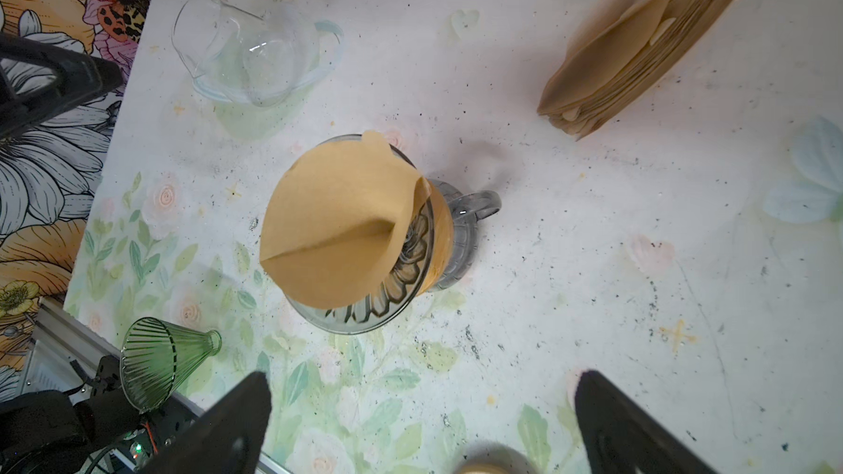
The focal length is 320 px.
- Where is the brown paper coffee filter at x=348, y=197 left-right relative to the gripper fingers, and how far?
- Looks like 1.9 inches left.
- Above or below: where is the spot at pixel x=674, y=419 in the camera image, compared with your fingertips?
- In the camera image, the spot at pixel x=674, y=419 is below the fingertips.
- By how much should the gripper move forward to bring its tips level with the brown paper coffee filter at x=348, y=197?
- About 5.2 inches along the axis.
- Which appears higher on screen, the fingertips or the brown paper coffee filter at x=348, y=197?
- The brown paper coffee filter at x=348, y=197 is higher in the shot.
